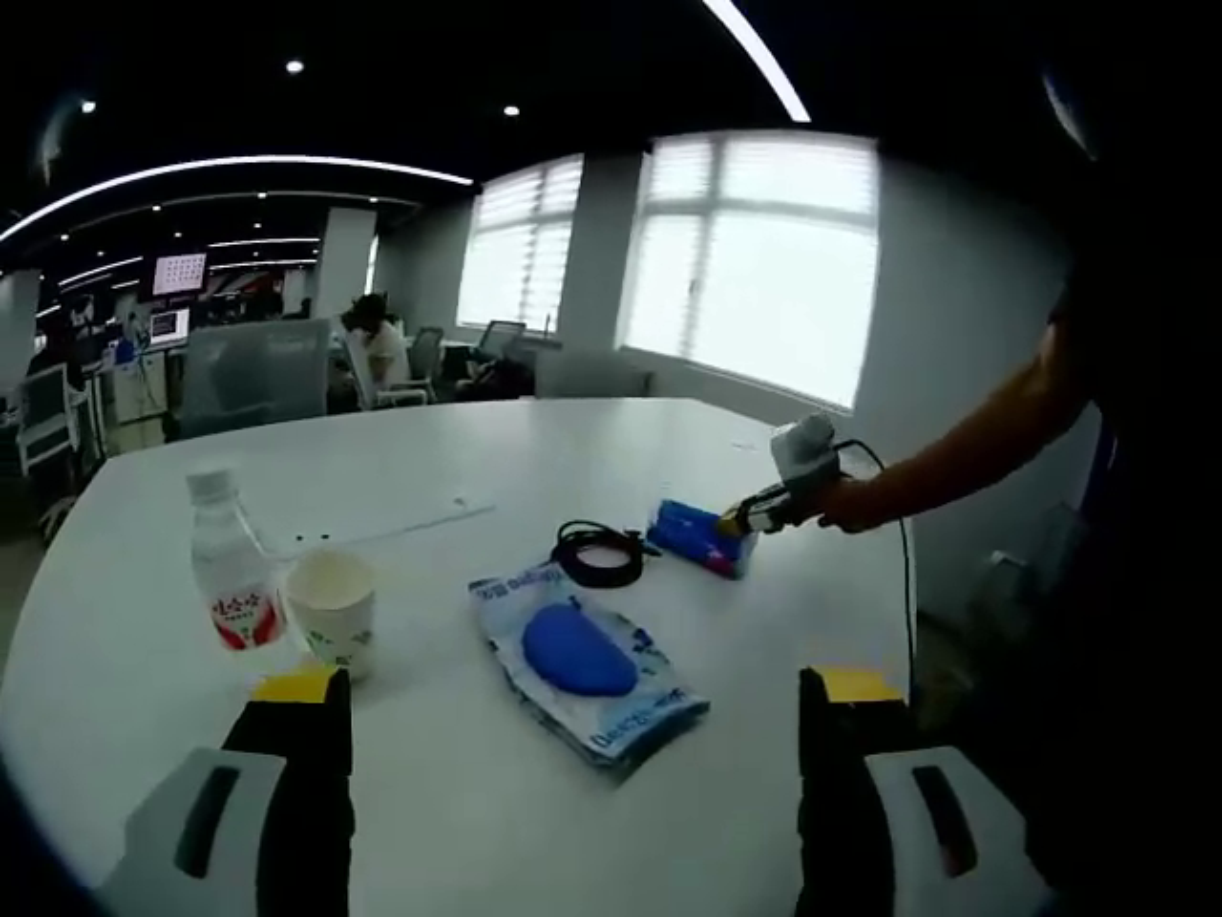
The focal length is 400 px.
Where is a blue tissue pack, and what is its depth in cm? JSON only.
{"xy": [684, 530], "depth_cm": 47.9}
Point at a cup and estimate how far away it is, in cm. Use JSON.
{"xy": [329, 587], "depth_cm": 23.3}
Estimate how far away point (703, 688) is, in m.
0.29
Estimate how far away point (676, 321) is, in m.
2.43
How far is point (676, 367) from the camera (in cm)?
246.4
